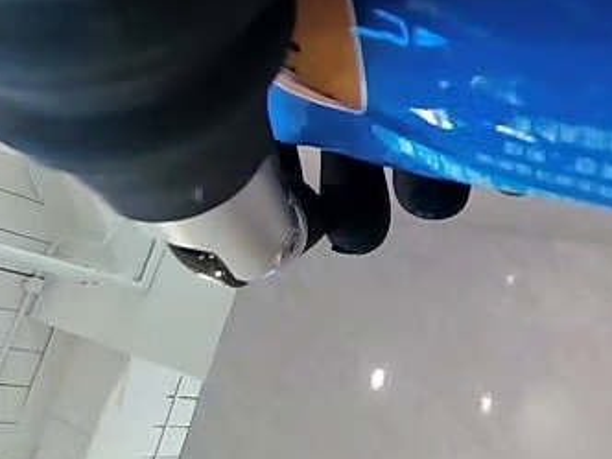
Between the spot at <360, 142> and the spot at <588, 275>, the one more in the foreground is the spot at <360, 142>.
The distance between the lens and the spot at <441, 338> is 1.46 metres.
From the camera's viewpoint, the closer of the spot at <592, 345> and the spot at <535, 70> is the spot at <535, 70>.
